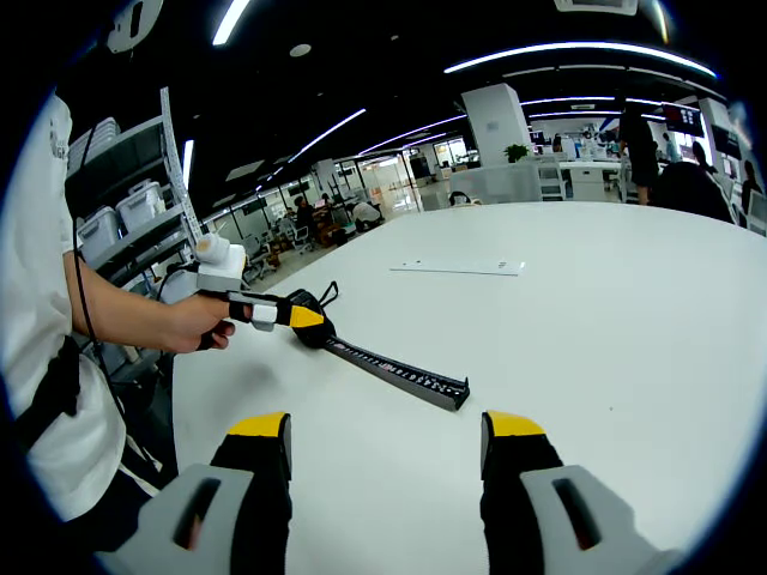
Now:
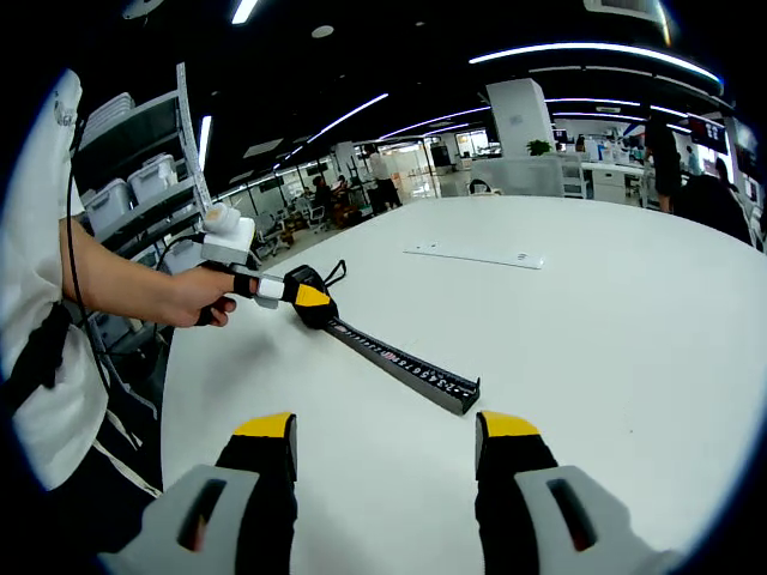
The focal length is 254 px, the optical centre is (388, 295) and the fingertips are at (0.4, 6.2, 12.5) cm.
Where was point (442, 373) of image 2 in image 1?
[435, 376]
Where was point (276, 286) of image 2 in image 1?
[269, 311]
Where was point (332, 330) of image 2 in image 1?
[331, 347]
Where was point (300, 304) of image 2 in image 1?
[295, 326]
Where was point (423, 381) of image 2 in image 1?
[419, 386]
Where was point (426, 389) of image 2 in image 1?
[422, 393]
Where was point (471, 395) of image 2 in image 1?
[461, 393]
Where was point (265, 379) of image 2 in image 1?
[269, 398]
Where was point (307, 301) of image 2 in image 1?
[301, 322]
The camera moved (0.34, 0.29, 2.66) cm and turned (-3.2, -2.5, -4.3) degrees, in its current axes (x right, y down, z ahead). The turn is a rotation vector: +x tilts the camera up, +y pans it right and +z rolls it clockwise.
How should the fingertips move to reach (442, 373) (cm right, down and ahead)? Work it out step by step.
In image 1: (435, 376)
Lens distortion: small
Corrected for the turn = (435, 376) rotated by (3.2, 2.5, 4.3) degrees = (440, 365)
Shift in y = 365 − 373 = -8 px, too small to triangulate
Depth ≈ 21.2 cm
Right of the camera ≈ 4.7 cm
Down from the camera ≈ 6.8 cm
Offset = (right, down, depth) − fingertips = (4.7, 6.8, 21.2) − (0.4, 6.2, 12.5) = (4.3, 0.6, 8.7) cm
Between the fingers? no
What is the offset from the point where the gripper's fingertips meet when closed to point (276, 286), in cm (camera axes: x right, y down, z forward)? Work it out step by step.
In image 1: (269, 311)
Lens distortion: small
Corrected for the turn = (269, 311) rotated by (3.2, 2.5, 4.3) degrees = (282, 288)
Shift in x = 282 − 276 = 6 px, too small to triangulate
Depth ≈ 30.3 cm
Right of the camera ≈ -14.4 cm
Down from the camera ≈ -1.1 cm
Offset = (right, down, depth) − fingertips = (-14.4, -1.1, 30.3) − (0.4, 6.2, 12.5) = (-14.8, -7.3, 17.8) cm
Between the fingers? no
